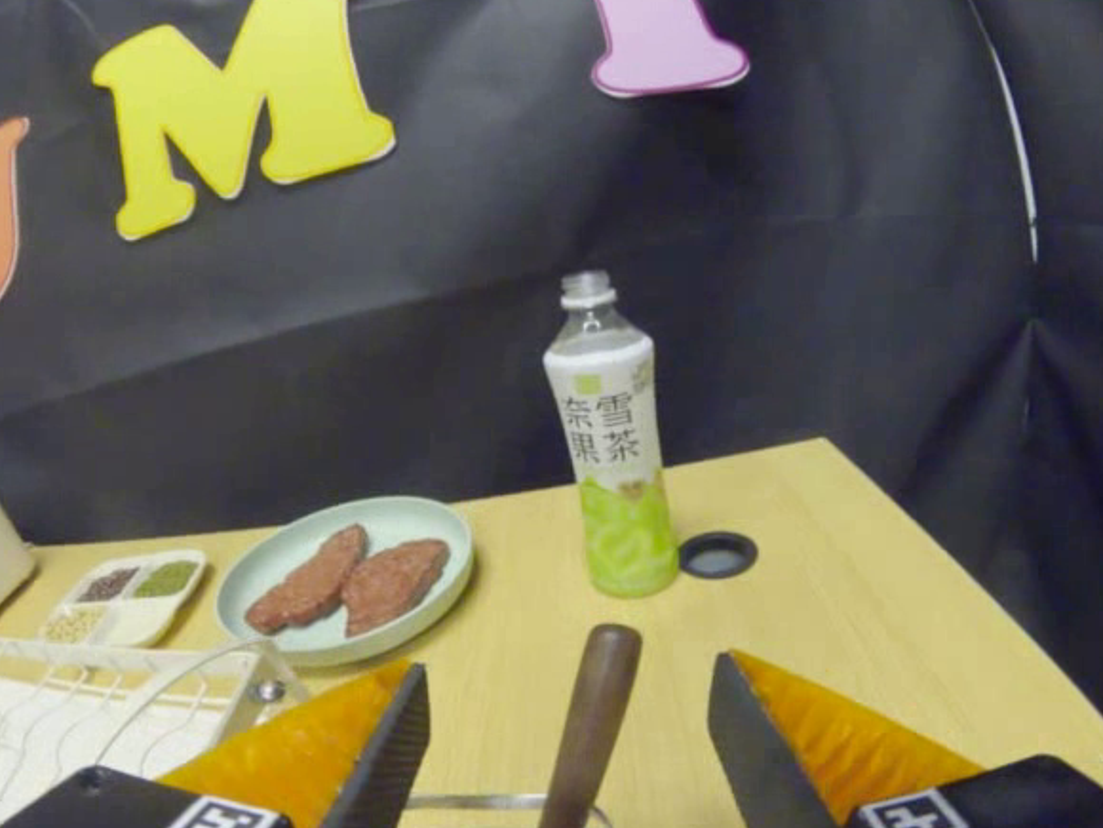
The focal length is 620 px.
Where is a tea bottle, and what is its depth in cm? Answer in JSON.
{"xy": [613, 452], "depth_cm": 33.9}
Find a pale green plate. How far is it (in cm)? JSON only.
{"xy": [428, 528], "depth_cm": 47.6}
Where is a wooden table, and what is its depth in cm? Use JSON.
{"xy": [856, 623], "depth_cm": 29.5}
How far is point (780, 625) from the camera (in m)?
0.310
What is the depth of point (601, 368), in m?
0.323
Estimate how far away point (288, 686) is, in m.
0.253
